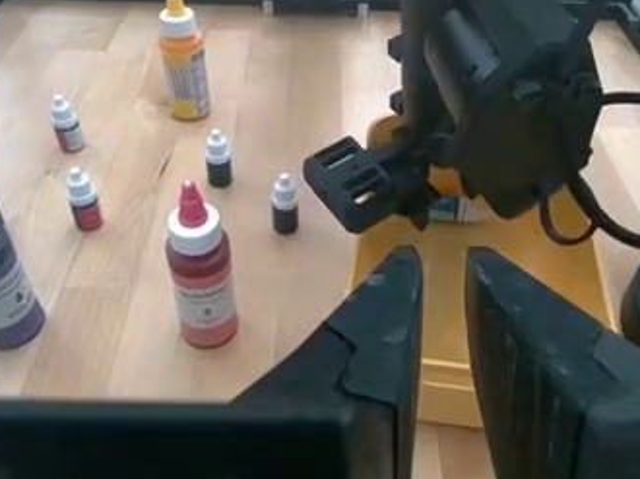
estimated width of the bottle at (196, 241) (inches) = 1.2
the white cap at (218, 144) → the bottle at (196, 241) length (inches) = 6.6
